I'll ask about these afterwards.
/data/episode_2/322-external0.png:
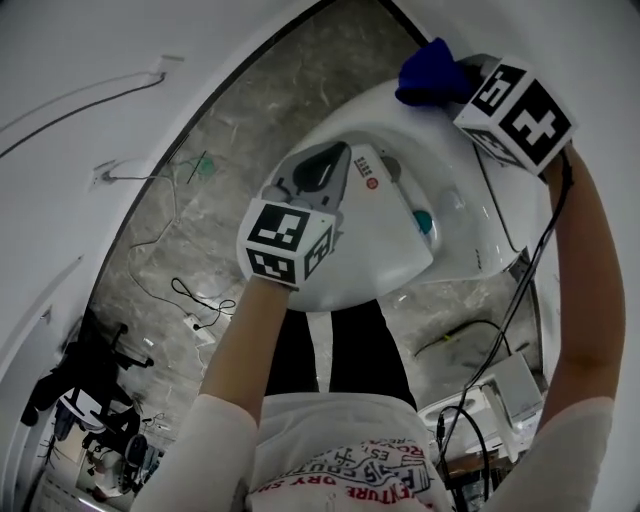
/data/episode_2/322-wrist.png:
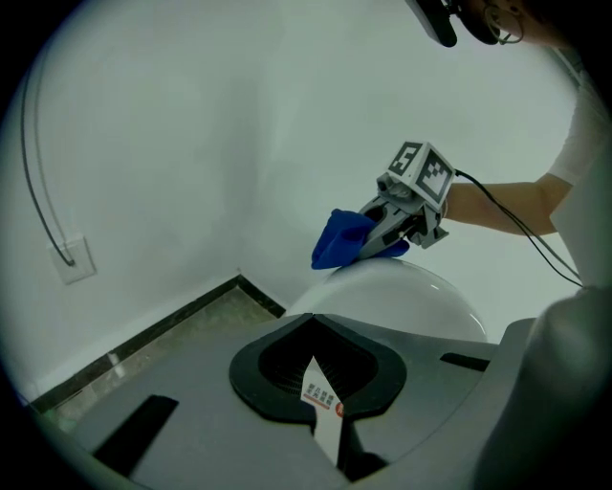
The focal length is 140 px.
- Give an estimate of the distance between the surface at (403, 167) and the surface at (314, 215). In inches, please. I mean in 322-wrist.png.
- 15.0 inches.
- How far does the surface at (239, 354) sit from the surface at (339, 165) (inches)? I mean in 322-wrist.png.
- 20.8 inches.
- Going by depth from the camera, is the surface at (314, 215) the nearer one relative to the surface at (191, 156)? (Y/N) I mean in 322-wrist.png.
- N.
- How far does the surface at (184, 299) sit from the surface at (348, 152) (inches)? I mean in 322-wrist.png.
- 32.0 inches.
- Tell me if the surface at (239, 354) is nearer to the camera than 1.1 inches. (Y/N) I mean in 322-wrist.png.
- N.
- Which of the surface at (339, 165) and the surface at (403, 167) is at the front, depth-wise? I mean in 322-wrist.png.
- The surface at (403, 167).
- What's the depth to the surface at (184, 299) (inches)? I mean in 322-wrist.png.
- 17.4 inches.
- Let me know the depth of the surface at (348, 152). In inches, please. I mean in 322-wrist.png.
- 16.8 inches.
